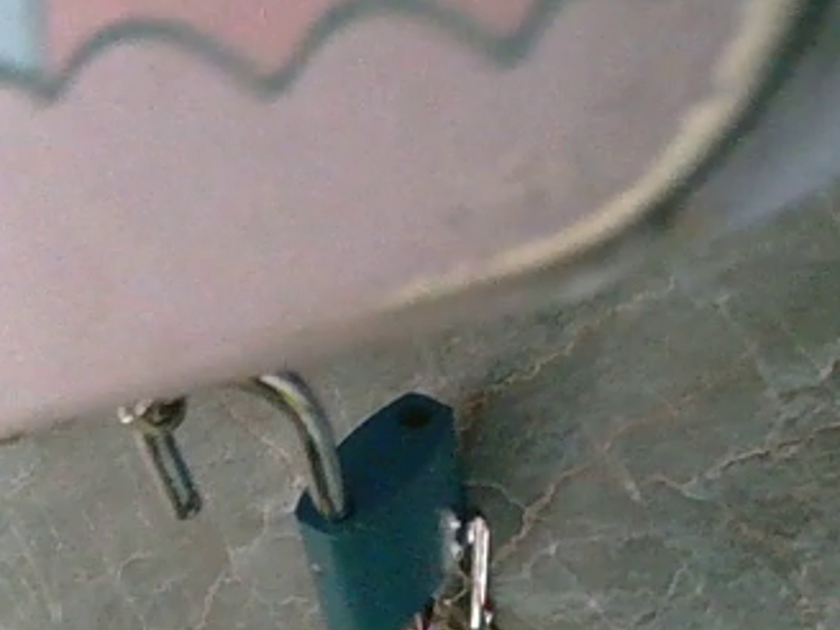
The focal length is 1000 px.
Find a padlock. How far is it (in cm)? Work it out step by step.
Position in the image: (380, 562)
Opposite edges: (320, 610), (454, 432)
Apparent size = √((454 − 320)² + (610 − 432)²) = 223 px
True size ≈ 2.8 cm
Depth = focal length × true size / apparent size = 1000 × 2.8 / 223 = 12.6 cm
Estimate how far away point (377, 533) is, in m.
0.119
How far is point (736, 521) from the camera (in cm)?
11.5
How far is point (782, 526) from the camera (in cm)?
11.2
